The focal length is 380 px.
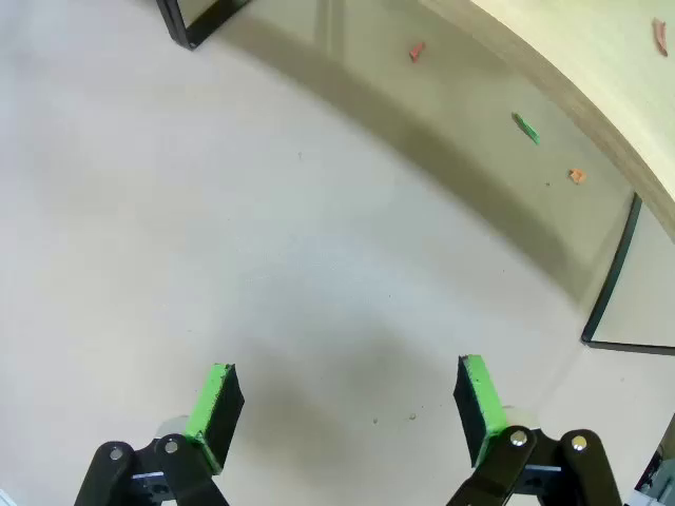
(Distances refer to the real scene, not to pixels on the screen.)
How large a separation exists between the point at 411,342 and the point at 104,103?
289mm

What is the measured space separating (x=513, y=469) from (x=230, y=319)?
0.197 m

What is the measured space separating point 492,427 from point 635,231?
1.037ft

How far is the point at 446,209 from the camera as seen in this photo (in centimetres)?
26.0

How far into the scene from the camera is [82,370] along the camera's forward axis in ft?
0.720

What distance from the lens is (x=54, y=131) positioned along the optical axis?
0.761ft

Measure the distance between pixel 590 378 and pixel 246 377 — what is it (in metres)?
0.274

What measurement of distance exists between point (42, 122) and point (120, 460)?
29.2cm

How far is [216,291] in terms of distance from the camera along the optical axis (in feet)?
0.777

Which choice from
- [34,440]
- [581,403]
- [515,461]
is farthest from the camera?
[581,403]

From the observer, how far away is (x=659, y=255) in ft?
0.936

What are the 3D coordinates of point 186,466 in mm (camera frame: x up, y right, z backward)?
(-50, -37, -78)

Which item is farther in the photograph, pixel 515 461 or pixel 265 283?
pixel 265 283

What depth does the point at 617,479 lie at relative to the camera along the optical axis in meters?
0.257

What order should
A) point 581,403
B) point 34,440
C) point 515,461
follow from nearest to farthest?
point 515,461 < point 34,440 < point 581,403

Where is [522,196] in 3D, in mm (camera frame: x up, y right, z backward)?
(49, 142, -269)

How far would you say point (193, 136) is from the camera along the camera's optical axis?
24.5 centimetres

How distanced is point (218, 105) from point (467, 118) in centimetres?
18.7

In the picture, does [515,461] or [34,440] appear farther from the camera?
[34,440]

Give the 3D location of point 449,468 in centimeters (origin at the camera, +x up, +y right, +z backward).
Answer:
(-15.2, 8.1, -24.2)

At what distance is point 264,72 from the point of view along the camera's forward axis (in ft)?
0.837

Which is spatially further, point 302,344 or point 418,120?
point 418,120

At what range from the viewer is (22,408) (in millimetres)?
208
